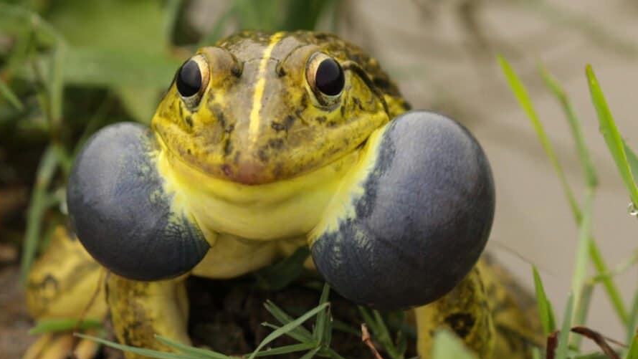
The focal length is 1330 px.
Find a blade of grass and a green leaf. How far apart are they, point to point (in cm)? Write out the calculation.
Blade of grass: at (566, 188), depth ≈ 30.5 cm
Green leaf: at (161, 354), depth ≈ 23.5 cm
Difference in the image plane ≈ 9.2 cm
Depth difference = 30.5 - 23.5 = 7.0 cm
Distance = √(difference in the image plane² + depth difference²) = √(9.2² + 7.0²) = 11.6 cm
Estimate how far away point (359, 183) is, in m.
0.222
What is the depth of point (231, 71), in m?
0.225
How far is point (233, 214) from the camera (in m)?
0.224
